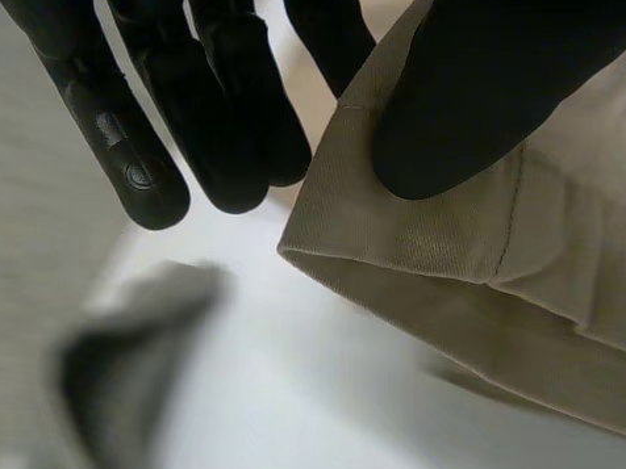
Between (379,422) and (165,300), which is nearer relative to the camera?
(379,422)

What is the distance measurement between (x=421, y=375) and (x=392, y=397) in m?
0.017

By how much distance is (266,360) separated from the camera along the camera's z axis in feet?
0.969

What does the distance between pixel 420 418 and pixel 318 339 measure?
0.072m

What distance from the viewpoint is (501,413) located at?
206mm

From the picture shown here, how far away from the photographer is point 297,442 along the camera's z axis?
25.7 centimetres

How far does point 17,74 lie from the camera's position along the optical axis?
56.8 cm

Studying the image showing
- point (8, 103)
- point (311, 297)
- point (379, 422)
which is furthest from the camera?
point (8, 103)

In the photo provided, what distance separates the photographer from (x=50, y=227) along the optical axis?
1.981 ft

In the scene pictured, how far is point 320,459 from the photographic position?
0.244m

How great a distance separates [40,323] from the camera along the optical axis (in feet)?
1.975

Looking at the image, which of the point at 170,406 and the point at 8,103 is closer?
the point at 170,406

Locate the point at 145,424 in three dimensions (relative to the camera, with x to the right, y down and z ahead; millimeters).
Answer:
(-110, 125, 335)

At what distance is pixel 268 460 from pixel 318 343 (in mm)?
63

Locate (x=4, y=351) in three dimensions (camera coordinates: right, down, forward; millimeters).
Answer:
(-356, 135, 581)

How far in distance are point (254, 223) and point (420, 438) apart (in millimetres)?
196

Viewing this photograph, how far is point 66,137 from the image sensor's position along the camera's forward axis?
607 millimetres

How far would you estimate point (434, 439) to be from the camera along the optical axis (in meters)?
0.215

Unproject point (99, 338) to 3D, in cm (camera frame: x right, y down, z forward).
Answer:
(-14.6, 7.1, 34.7)

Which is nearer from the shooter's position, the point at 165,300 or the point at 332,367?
the point at 332,367

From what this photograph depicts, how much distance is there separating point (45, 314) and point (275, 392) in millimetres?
441

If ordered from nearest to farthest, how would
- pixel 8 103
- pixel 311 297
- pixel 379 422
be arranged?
pixel 379 422 → pixel 311 297 → pixel 8 103

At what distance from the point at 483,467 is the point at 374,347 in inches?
2.81
